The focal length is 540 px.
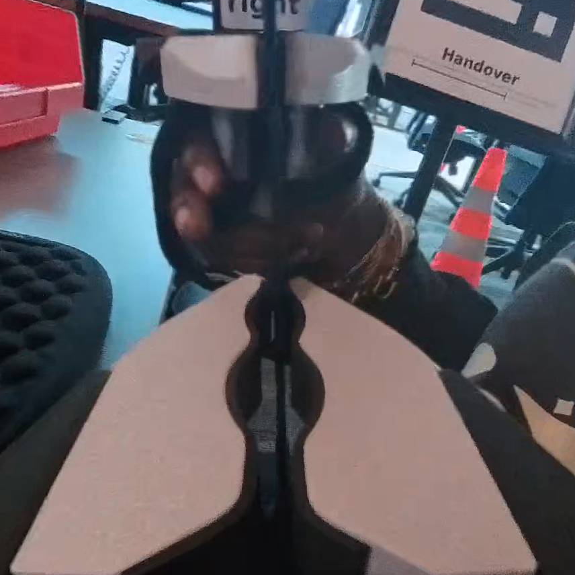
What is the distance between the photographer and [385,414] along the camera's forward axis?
85 mm

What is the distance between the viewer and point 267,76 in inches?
5.05

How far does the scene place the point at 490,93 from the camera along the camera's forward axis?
0.559m

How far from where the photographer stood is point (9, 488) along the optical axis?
7.2 cm

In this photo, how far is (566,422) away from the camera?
0.183 m
